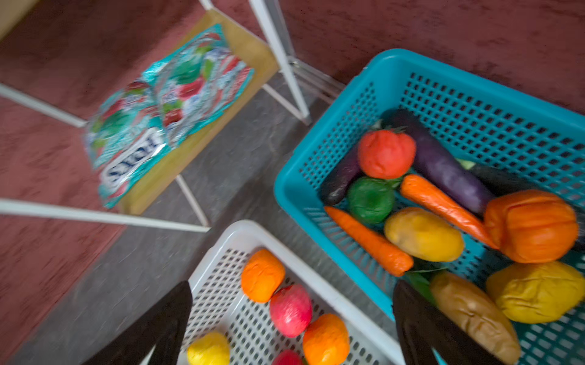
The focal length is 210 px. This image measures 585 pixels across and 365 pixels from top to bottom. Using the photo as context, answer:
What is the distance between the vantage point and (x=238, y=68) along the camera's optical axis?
0.792 ft

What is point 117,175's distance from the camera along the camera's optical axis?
0.264 meters

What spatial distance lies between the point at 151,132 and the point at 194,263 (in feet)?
0.830

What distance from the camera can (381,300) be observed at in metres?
0.203

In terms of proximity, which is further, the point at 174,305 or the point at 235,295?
the point at 235,295

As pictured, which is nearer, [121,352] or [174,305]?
[121,352]

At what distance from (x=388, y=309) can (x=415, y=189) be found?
159 millimetres

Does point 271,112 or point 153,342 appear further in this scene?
point 271,112

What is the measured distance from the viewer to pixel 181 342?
87 mm

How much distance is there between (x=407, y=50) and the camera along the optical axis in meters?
0.298

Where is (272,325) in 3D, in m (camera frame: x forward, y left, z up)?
(0.322, 0.025, -0.218)

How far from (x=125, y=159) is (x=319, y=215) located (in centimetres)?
27.1

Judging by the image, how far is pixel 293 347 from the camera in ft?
1.007

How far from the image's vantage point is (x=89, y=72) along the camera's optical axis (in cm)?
31.3

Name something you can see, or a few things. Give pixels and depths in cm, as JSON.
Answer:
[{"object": "teal basket", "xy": [474, 82], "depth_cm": 23.8}, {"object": "shelf", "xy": [253, 53], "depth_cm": 28.6}, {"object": "eggplant", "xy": [443, 167], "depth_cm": 28.2}]

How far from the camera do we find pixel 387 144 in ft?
0.851

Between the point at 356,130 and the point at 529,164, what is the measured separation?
0.211 meters

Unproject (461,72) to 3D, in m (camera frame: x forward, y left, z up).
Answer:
(0.246, -0.207, 0.118)
